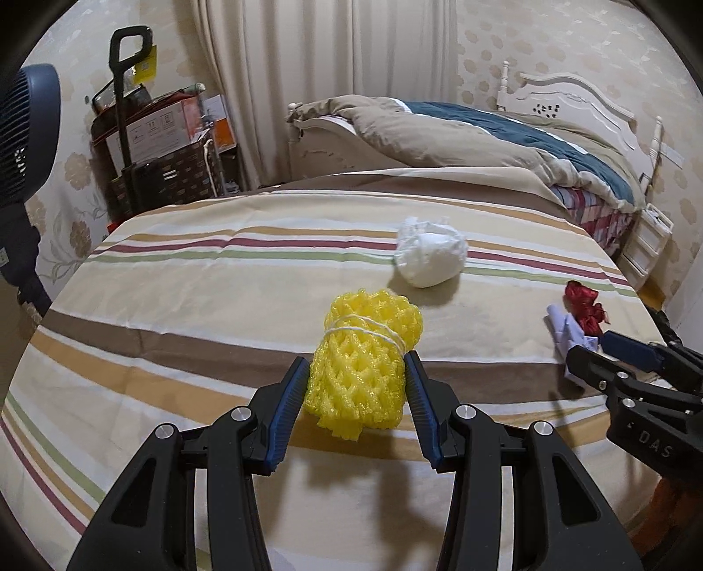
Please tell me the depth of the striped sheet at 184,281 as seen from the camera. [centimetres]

Approximately 21.5 cm

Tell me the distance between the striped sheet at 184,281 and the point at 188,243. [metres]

Approximately 0.070 m

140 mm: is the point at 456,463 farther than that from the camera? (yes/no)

No

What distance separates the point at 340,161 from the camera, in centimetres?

Approximately 95.9 cm

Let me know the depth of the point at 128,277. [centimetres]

Approximately 22.2 cm

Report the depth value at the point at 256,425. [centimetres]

Approximately 7.3 cm

